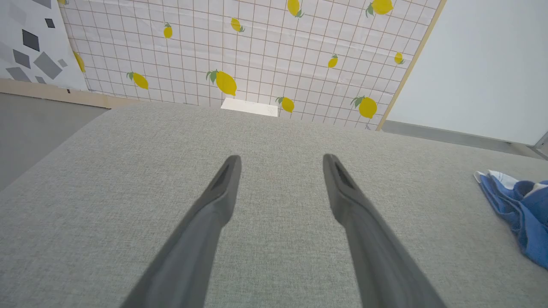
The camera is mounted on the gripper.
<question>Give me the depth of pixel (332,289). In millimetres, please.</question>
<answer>150 mm or so.</answer>
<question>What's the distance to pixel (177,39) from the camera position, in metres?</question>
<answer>0.714 m, roughly.</answer>
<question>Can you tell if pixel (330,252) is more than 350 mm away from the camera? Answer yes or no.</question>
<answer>no</answer>
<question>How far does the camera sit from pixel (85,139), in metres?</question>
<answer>It's about 0.260 m away.</answer>
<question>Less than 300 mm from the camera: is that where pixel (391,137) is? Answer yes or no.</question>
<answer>no</answer>
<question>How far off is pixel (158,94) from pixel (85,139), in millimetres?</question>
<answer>They're about 651 mm apart.</answer>
